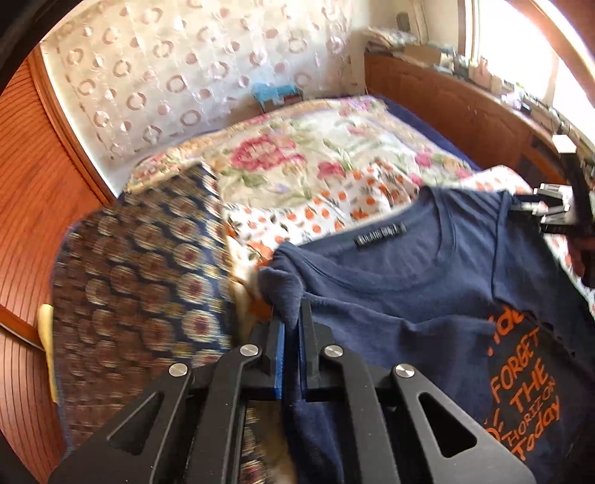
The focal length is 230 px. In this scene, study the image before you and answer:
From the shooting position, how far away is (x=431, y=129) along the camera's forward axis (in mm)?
862

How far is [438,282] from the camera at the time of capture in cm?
18.3

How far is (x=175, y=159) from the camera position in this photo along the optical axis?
85.2 centimetres

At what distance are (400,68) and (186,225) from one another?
1.985m

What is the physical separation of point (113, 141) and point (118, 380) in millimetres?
1967

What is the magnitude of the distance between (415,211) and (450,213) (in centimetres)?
4.8

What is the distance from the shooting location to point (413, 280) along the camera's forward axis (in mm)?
189

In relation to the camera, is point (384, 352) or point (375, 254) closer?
point (384, 352)

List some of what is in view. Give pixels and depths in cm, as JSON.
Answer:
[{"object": "navy T-shirt", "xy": [409, 290], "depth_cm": 18.4}]

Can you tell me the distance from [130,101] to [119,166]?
0.572 m

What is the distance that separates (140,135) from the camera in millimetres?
1322

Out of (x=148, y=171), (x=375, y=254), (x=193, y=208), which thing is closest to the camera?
(x=193, y=208)

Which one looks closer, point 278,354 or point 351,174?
point 278,354

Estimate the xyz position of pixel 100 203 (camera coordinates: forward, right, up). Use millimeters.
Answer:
(702, -810, 199)

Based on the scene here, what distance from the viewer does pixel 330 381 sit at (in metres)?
0.064

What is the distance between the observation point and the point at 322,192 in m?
0.607

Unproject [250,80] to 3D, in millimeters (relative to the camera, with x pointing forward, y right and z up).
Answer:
(1380, -317, 1295)

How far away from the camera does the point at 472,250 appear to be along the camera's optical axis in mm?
196
